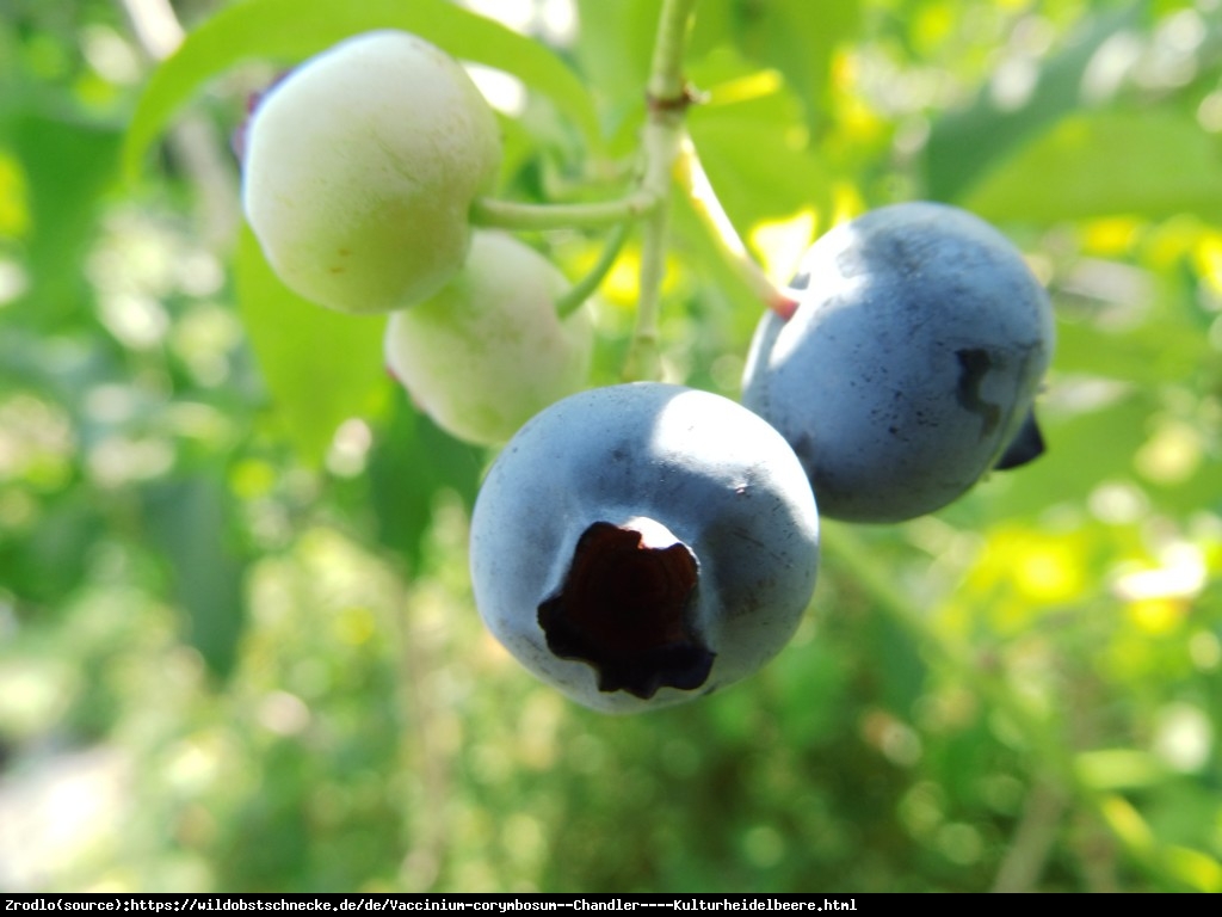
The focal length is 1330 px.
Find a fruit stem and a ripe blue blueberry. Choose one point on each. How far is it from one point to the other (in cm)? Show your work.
Fruit stem: pixel (561, 214), depth ≈ 8.3 cm
Ripe blue blueberry: pixel (645, 545), depth ≈ 6.5 cm
Gap in the image plane ≈ 2.0 cm
Depth gap = 8.3 − 6.5 = 1.8 cm
Total distance = √(gap in the image plane² + depth gap²) = √(2.0² + 1.8²) = 2.7 cm
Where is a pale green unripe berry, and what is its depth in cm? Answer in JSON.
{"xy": [369, 172], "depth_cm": 7.9}
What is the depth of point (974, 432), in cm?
7.9
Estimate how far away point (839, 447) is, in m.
0.08
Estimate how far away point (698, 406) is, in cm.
7.0
